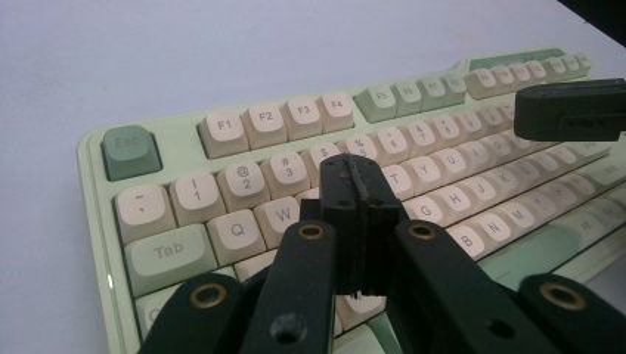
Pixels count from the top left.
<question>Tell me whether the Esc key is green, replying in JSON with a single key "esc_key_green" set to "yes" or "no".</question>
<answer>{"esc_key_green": "yes"}</answer>
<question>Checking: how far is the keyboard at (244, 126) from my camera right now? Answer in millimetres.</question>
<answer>142</answer>
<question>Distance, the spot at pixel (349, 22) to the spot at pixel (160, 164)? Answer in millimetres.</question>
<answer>226</answer>
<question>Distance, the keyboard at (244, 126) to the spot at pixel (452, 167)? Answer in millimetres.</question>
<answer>103</answer>
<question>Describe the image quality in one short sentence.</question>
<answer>The image is somewhat soft and grainy, with muted lighting.</answer>
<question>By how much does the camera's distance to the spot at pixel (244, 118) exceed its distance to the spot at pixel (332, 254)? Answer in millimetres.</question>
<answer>78</answer>
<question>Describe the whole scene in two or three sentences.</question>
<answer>A pale green keyboard with cream and green keycaps lies at an angle on a plain, light bluish-purple surface. A black gripper with brass-coloured rings at its joints reaches in from the bottom of the view and covers some of the keys. Another dark piece juts in from the right edge.</answer>
